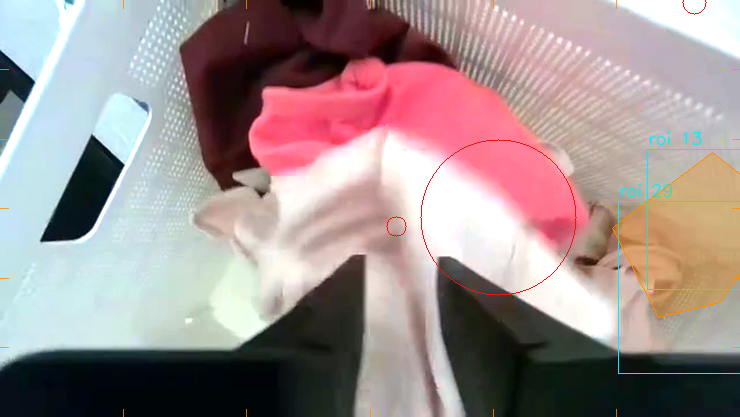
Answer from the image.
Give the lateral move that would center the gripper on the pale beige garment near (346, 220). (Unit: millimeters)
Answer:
left: 19 mm
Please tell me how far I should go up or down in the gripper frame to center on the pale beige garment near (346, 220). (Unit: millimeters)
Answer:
up: 2 mm
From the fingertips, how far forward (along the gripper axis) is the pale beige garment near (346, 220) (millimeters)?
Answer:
34 mm
